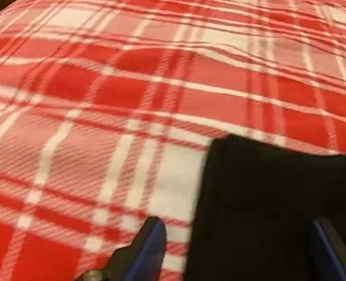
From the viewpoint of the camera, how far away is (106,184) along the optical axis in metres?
0.135

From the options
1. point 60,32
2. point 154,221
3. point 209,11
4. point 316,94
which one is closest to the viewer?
point 154,221

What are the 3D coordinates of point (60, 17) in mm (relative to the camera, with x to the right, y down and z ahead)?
(-127, -129, 261)

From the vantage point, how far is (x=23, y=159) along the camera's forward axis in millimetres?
139

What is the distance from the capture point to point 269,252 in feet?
0.335

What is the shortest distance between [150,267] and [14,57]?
21.2 centimetres

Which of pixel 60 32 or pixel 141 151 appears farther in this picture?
pixel 60 32

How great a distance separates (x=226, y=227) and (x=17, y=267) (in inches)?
3.96

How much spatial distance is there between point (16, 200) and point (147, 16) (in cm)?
21.8

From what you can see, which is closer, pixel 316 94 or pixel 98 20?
pixel 316 94

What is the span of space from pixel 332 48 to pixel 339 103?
10.2cm

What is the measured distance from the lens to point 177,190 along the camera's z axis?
0.135 meters

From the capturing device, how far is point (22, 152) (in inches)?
5.57

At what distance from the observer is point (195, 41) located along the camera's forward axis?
23.8 cm

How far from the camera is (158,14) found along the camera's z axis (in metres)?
0.276

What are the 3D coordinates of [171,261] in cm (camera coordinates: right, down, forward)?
(-0.2, 5.2, 11.2)

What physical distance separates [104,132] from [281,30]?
231 millimetres

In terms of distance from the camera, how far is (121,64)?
0.204m

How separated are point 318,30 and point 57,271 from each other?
1.144 feet

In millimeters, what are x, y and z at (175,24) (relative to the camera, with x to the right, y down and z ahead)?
(-2, -115, 260)

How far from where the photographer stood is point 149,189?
0.442 ft

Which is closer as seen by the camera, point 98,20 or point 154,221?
point 154,221

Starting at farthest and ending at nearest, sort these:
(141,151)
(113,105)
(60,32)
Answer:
(60,32) → (113,105) → (141,151)
